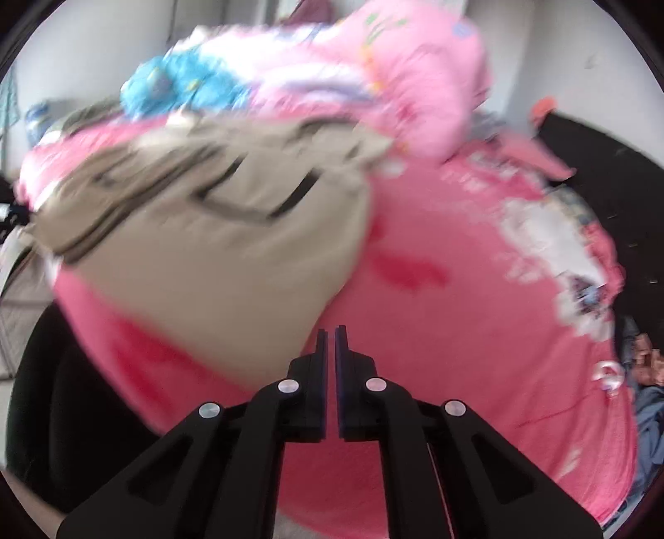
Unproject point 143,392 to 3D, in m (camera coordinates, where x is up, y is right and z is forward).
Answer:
(-0.078, -0.122, 0.119)

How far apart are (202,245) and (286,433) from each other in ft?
0.600

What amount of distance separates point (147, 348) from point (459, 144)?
638mm

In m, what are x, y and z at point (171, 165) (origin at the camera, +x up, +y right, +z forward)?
(0.157, -0.231, 0.296)

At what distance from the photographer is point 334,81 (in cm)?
55.2

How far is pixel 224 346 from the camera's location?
0.152 m

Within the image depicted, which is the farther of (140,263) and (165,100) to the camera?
(165,100)

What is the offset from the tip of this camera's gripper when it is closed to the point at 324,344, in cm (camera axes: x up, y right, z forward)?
(0.6, -0.3, -2.4)

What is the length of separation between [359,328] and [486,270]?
17.5 centimetres

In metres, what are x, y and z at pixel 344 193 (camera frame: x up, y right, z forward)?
(0.092, 0.017, 0.286)

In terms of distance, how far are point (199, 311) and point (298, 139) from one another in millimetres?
319

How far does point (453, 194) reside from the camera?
37.6 cm

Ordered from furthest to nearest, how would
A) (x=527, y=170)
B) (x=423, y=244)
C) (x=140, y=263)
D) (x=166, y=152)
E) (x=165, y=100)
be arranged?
(x=527, y=170) → (x=165, y=100) → (x=166, y=152) → (x=423, y=244) → (x=140, y=263)

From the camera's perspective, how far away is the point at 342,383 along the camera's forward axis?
3.21 inches

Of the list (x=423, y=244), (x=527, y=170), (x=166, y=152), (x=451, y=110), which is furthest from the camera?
(x=527, y=170)

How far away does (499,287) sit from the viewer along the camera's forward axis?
235 mm

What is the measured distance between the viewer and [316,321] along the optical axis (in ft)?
0.576

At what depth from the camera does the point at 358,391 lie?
7.7 centimetres

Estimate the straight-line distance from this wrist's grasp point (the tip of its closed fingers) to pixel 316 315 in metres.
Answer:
0.050

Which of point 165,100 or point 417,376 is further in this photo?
point 165,100

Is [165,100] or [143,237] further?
[165,100]

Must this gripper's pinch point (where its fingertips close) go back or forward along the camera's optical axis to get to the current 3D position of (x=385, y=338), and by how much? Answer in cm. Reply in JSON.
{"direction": "forward", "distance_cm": 4.9}

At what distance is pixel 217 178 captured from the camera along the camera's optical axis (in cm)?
28.3

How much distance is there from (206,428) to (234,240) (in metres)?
0.179

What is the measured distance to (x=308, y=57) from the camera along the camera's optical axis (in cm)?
50.5

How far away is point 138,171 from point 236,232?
24.0 centimetres

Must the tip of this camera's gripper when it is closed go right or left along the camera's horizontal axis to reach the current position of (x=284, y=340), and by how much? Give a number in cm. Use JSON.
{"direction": "left", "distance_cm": 3.1}
